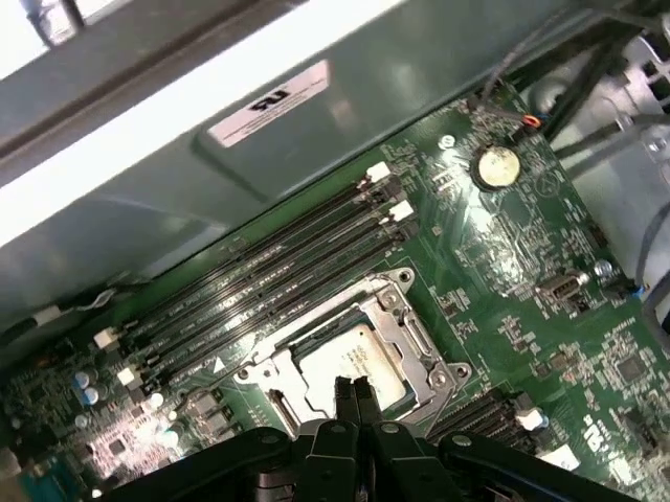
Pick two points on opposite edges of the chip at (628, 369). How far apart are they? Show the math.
Actual size ≈ 1.3 cm
Edges: (621, 374), (643, 362)
Apparent size = sqrt((643 - 621)^2 + (374 - 362)^2) = 25 px
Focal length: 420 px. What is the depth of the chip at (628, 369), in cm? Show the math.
Distance = focal length * actual size / apparent size = 420 * 1.3 / 25 = 21.8 cm
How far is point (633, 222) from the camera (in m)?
0.224
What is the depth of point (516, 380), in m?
0.211
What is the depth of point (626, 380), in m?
0.210
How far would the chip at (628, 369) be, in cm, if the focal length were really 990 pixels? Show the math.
Distance = focal length * actual size / apparent size = 990 * 1.3 / 25 = 51.5 cm
